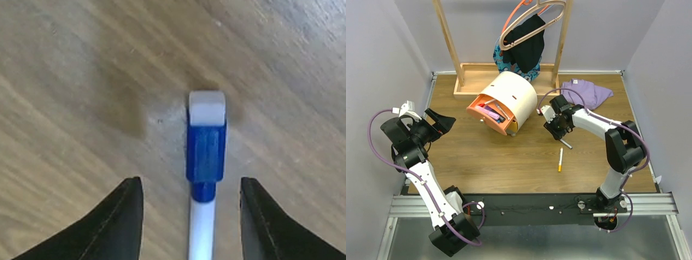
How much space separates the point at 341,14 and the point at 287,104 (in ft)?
0.113

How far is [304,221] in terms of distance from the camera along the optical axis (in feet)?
0.618

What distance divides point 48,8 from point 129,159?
0.059 m

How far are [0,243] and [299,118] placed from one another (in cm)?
12.7

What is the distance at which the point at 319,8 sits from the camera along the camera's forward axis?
0.144m

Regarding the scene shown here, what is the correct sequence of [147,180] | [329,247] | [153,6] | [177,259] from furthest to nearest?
[177,259] > [147,180] > [153,6] > [329,247]

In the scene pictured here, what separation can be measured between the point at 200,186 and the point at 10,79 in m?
0.073

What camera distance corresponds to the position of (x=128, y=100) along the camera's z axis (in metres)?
0.161

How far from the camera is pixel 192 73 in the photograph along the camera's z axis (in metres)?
0.155

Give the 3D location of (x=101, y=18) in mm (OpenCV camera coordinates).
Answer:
(-21, -34, 147)

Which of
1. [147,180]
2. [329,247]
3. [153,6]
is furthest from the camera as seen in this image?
[147,180]

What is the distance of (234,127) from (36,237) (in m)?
0.091

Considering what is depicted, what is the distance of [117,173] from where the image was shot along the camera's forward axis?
17.6cm

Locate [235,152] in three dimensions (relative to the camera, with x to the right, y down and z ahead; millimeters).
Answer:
(23, 8, 171)

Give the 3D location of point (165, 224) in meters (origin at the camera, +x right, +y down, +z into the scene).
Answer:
(-0.003, 0.037, 0.189)

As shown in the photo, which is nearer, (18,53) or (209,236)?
(18,53)

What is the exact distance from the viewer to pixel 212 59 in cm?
15.3

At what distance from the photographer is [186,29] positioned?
148 millimetres

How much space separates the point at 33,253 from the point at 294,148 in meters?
0.107

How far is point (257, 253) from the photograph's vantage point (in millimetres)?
96

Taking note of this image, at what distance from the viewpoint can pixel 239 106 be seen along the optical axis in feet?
0.530

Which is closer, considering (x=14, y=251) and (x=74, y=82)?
(x=74, y=82)

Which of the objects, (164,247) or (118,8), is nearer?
(118,8)
